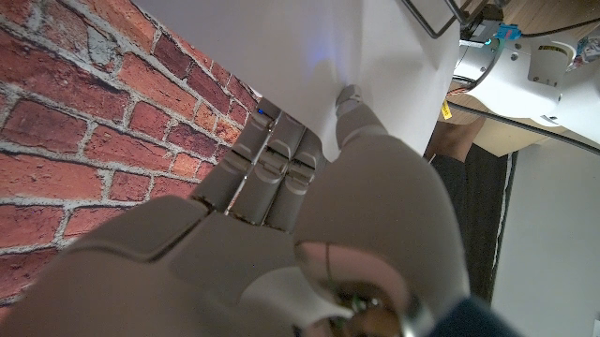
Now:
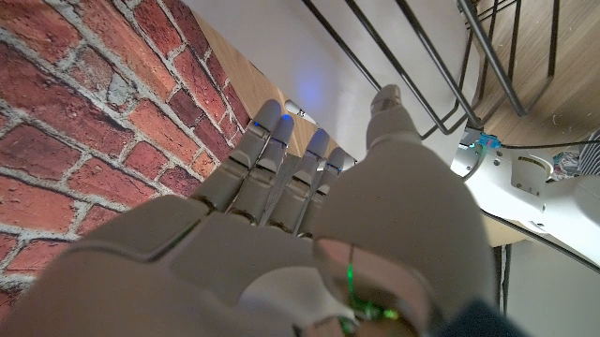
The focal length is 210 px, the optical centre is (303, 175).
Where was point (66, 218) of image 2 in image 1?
[96, 186]
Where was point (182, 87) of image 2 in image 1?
[162, 33]
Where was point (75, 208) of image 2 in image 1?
[100, 176]
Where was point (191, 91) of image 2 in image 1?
[173, 36]
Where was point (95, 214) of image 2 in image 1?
[119, 180]
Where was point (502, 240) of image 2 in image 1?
[508, 147]
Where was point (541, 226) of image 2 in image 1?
[553, 119]
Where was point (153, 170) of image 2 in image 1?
[159, 130]
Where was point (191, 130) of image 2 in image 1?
[184, 82]
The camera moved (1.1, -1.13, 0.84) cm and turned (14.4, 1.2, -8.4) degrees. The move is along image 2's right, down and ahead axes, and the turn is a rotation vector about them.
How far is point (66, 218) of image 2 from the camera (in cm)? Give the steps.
Same point in image 1: (96, 186)
Lens distortion: small
With the camera's turn undone = (96, 186) rotated by (-14.4, -1.2, 8.4) degrees = (78, 208)
Shift in x = 78 − 66 = 12 px
Pixels from centre = 78 − 303 = -225 px
Depth = (focal length × move right − pixels from centre × move ahead) ÷ shift = (210 × 1.1 − (-225) × 0.84) ÷ 12 = (231 − (-189)) ÷ 12 = 420 ÷ 12 = 35.0 cm
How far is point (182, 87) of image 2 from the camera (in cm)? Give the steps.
Same point in image 1: (162, 33)
Lens distortion: small, but non-square pixels can throw off triangulation
Depth ≈ 47.8 cm
